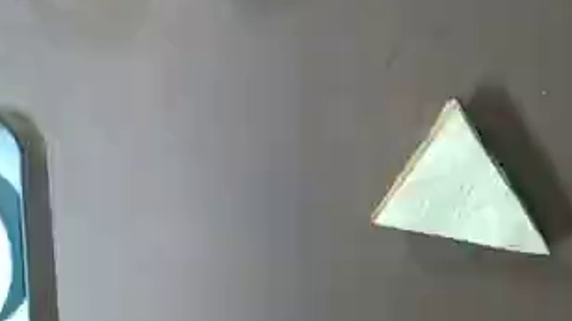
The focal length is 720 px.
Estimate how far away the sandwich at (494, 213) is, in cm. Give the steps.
Physical size ≈ 13.4 cm
Opposite edges: (411, 159), (548, 248)
Apparent size = √((548 - 411)² + (248 - 159)²) = 163 px
Distance from the camera = focal length · physical size / apparent size = 720 · 13.4 / 163 = 59.2 cm
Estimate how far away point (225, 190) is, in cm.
63.9
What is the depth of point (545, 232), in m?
0.631
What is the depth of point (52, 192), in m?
0.648
